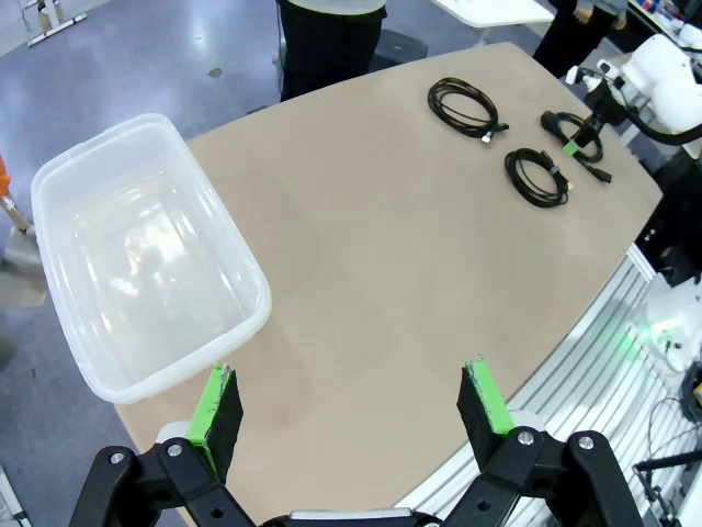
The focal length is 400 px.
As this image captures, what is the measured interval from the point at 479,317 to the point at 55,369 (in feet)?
4.76

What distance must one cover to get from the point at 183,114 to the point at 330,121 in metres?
1.45

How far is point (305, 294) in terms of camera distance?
0.51m

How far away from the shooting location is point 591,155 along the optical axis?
2.548ft

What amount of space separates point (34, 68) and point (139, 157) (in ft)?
8.29

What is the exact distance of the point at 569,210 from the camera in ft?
2.21

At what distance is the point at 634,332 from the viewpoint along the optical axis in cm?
76.2

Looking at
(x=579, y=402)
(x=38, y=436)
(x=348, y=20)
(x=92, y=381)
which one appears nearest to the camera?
(x=92, y=381)

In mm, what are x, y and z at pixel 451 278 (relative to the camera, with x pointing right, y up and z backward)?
(146, -12, -561)

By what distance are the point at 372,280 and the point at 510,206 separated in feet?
0.97

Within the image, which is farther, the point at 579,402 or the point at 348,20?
the point at 348,20

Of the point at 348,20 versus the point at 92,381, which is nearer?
the point at 92,381

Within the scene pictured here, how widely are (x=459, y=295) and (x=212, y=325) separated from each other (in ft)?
1.10

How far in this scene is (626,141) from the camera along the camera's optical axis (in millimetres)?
1466

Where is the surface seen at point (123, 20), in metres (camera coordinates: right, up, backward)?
(-1.597, 1.757, -2.072)

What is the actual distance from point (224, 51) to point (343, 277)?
6.905 feet

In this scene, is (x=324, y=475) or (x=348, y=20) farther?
(x=348, y=20)

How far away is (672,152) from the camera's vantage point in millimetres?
2339

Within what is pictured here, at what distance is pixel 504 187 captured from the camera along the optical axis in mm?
662

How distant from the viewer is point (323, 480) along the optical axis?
41.4 cm

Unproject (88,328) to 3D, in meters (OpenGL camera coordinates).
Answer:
(-0.286, -0.064, -0.366)

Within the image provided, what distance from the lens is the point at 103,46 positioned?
192.6cm

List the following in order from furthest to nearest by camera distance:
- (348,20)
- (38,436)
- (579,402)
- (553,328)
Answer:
(38,436), (348,20), (579,402), (553,328)
